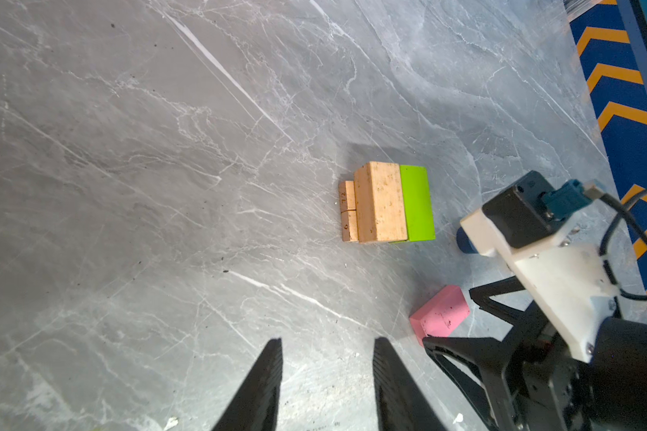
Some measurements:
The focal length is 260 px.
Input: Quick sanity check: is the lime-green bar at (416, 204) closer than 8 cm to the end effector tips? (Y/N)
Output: N
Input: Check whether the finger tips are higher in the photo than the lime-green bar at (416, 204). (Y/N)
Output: N
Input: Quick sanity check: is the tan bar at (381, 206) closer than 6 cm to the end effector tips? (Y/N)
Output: N
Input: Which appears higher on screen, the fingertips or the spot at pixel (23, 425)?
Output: the fingertips
